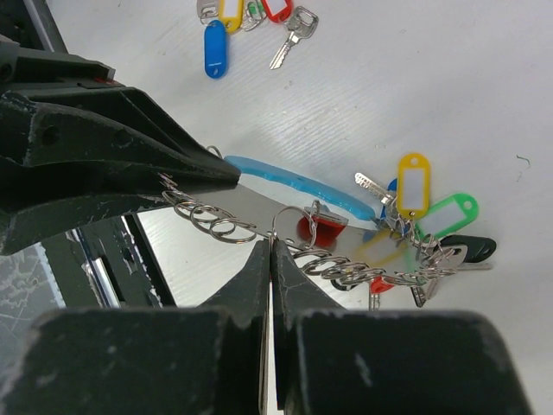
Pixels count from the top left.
[request] Pushing the blue tag at pixel (216, 34) in a straight line until it touches the silver key at pixel (302, 29): which way does the blue tag at pixel (216, 34) travel in the camera's view, left or right?
a. left
b. right
[reply] b.
[request] To move the view from the blue tag at pixel (216, 34) over to the silver key at pixel (302, 29), should the camera pan right or left?
a. left
b. right
[reply] b.
